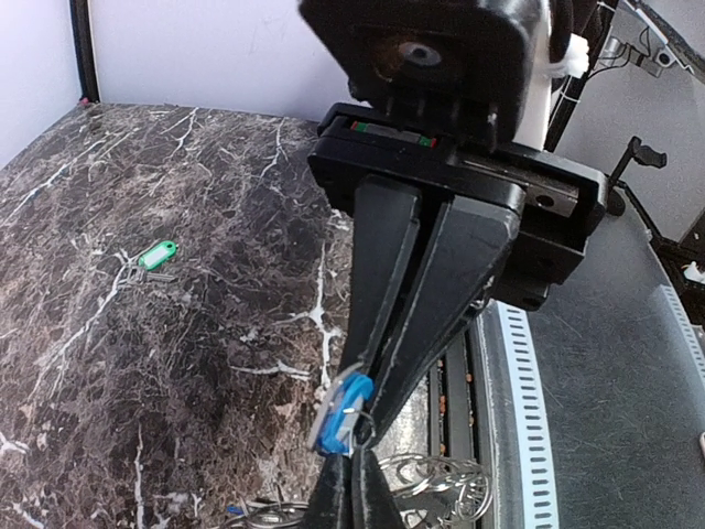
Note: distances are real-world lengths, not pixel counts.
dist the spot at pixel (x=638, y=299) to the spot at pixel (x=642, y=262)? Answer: Best guess: 119 millimeters.
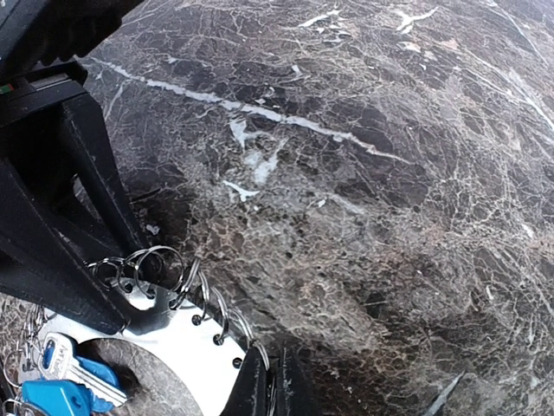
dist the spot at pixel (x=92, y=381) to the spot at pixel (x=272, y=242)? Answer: Best guess: 101 millimeters.
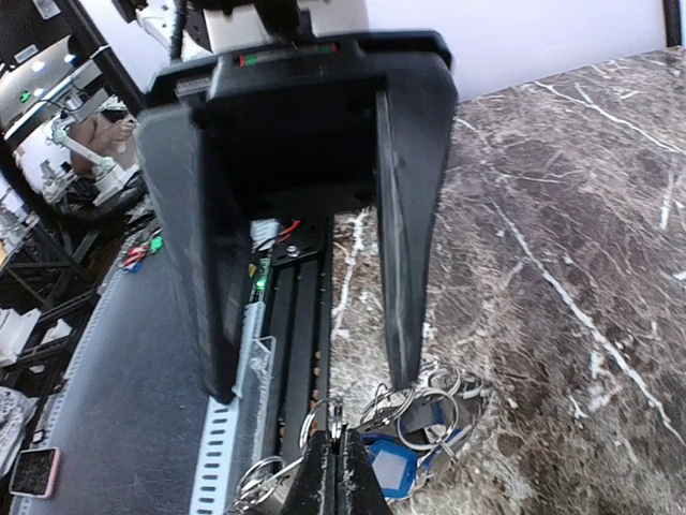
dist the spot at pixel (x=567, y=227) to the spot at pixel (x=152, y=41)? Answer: Best guess: 663 millimeters.
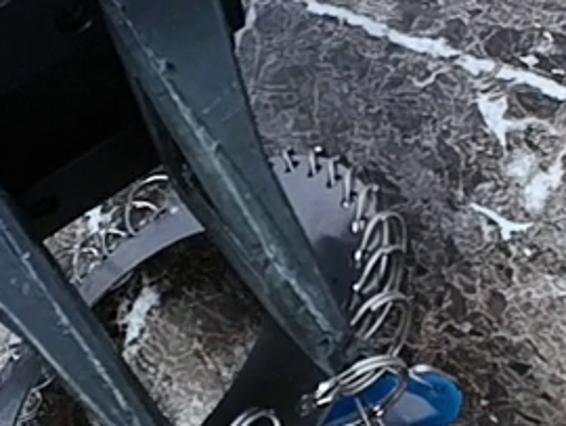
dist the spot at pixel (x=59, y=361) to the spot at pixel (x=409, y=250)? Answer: Best guess: 115 millimeters.
